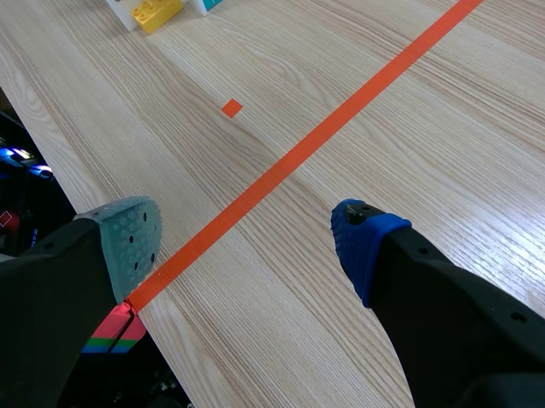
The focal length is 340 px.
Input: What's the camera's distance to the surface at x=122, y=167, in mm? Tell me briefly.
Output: In camera coordinates, the surface at x=122, y=167 has a depth of 388 millimeters.
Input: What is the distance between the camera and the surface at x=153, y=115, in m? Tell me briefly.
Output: From the viewpoint of this photo, the surface at x=153, y=115 is 0.407 meters away.
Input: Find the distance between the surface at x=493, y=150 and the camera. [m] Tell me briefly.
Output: The depth of the surface at x=493, y=150 is 0.296 meters.
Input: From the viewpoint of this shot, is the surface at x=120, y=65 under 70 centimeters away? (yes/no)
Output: Yes.
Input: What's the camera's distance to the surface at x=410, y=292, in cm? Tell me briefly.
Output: The surface at x=410, y=292 is at a depth of 9.1 centimeters.
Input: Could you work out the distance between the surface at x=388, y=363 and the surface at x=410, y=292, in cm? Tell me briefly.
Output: The distance separating the surface at x=388, y=363 and the surface at x=410, y=292 is roughly 19.8 centimeters.
